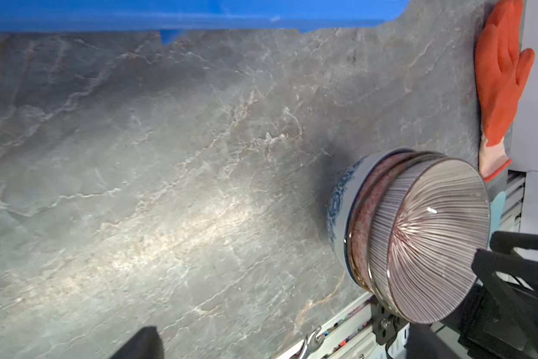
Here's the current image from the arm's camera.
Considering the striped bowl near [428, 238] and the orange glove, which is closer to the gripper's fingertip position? the striped bowl
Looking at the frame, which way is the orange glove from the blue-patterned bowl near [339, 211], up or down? up
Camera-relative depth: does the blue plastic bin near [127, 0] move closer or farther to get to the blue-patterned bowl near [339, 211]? farther
